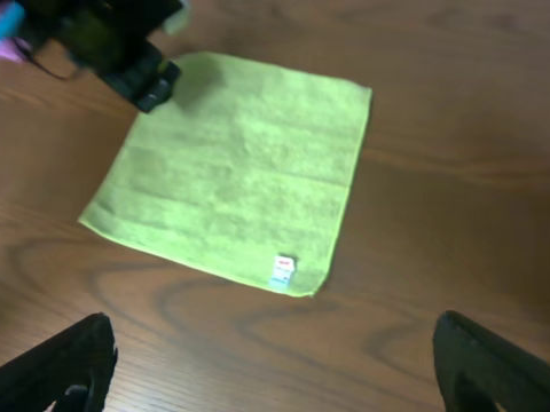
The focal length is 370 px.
Operator: Tell me: the whole cloth at pixel column 237, row 160 or pixel column 267, row 295, which is nearer the camera? Tell me briefly.
Robot: Pixel column 267, row 295, it seems.
Operator: Give me the depth of pixel column 361, row 117. No need to be exact. Tell me briefly.
Robot: Somewhere near 49 centimeters.
Operator: What's the z-distance of pixel column 434, row 318 from the camera? No need to be exact. Tell me briefly.
Robot: Somewhere near 38 centimeters.
Operator: In this image, is pixel column 203, row 188 over 94 centimeters away from the camera? True or false?
Robot: false
Operator: I'd like the distance from the camera to pixel column 251, row 84. No need to be exact. Tell me briefly.
Robot: It's roughly 52 centimeters from the lens.
Operator: Distance of pixel column 513, row 207 from the lens? No need to be exact. Tell me briefly.
Robot: 42 centimeters, roughly.
Operator: How far would I have to move to get from the whole cloth at pixel column 237, row 160 to pixel column 251, row 84 in a straight line? No need to be exact. Tell me briefly.
Robot: Around 13 centimeters.
